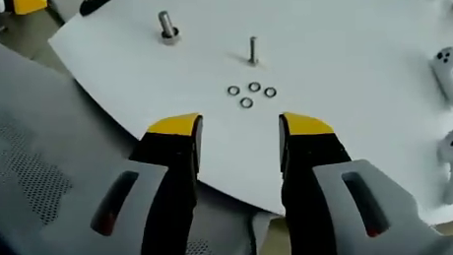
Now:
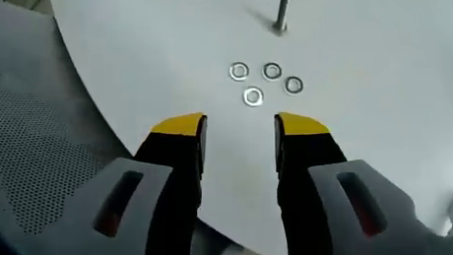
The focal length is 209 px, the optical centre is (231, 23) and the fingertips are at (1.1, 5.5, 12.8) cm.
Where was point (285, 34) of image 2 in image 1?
[258, 66]
